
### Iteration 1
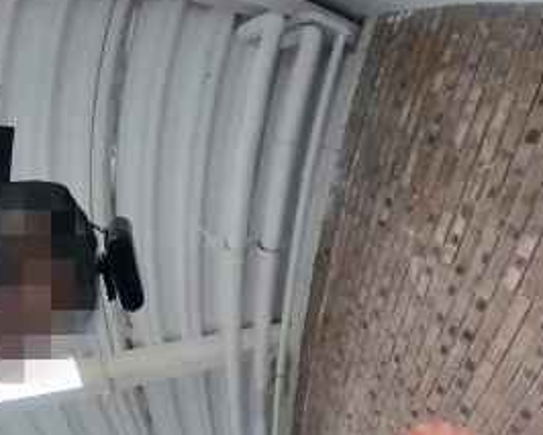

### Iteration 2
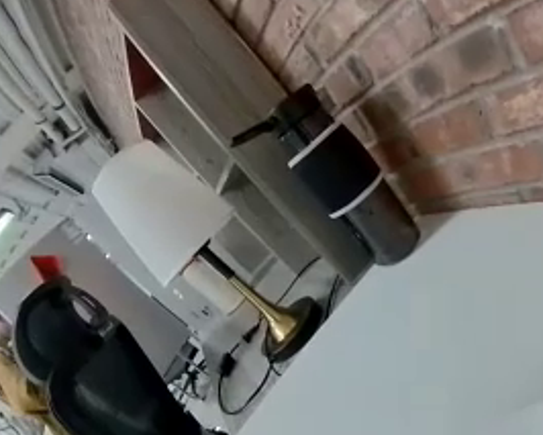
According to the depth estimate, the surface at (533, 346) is 0.5 feet from the camera.
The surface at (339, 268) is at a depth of 1.7 feet.
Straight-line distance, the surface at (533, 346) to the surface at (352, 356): 0.7 feet.
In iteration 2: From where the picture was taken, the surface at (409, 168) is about 1.4 feet away.
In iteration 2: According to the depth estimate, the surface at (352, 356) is 1.0 feet from the camera.
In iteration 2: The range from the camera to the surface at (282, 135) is 1.3 feet.
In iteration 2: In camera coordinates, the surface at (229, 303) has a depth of 3.5 feet.
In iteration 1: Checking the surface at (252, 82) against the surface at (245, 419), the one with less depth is the surface at (252, 82).
